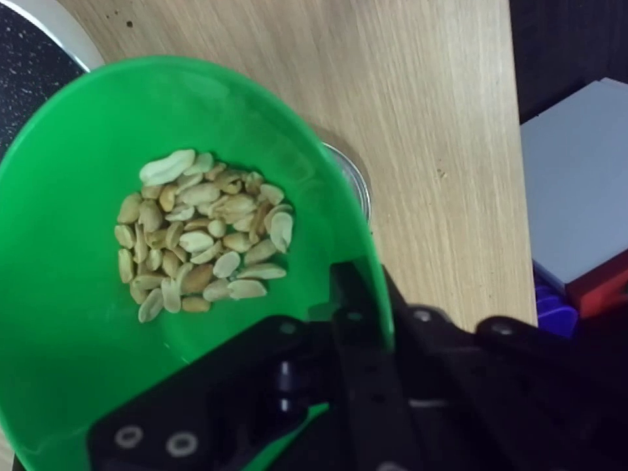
If you measured straight from the spot at [106, 277] to the spot at [14, 72] with a ruler, what would you get in inches? Round it.
Approximately 5in
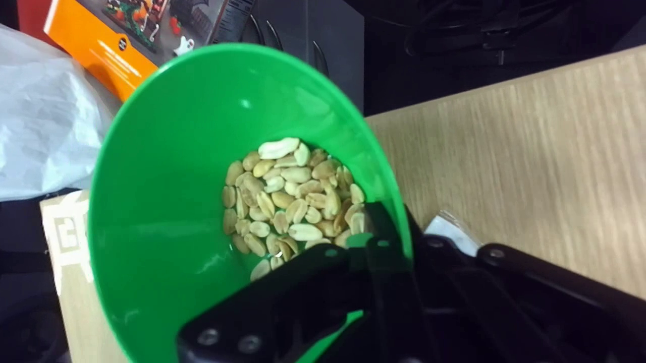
If you measured straight from the spot at [600, 131] to the spot at [132, 61] with a ruler, what would you get in inches? Round it.
Approximately 23in
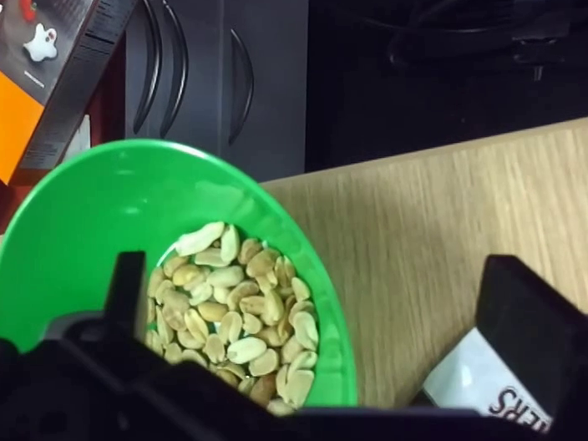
If you measured straight from the spot at [334, 51] to the green bowl at pixel [79, 230] with a ruler, what would you get in inches? Round it.
Approximately 35in
